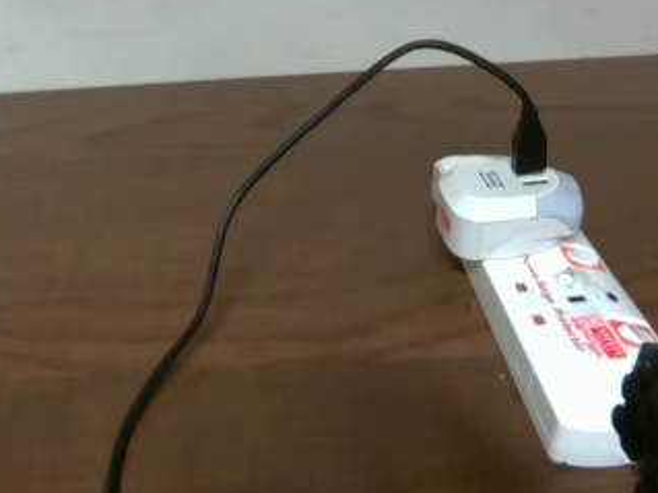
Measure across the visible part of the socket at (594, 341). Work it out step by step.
True size ≈ 6.6 cm
Edges: (512, 378), (644, 319)
Size in pixels = √((644 - 512)² + (378 - 319)²) = 145 px
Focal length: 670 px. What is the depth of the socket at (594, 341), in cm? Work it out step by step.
Distance from the camera = focal length · true size / size in pixels = 670 · 6.6 / 145 = 30.5 cm
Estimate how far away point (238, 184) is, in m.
0.47
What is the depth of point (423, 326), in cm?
33.9
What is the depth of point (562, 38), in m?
0.61
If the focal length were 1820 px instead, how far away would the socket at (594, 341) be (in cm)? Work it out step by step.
Distance from the camera = focal length · true size / size in pixels = 1820 · 6.6 / 145 = 82.8 cm
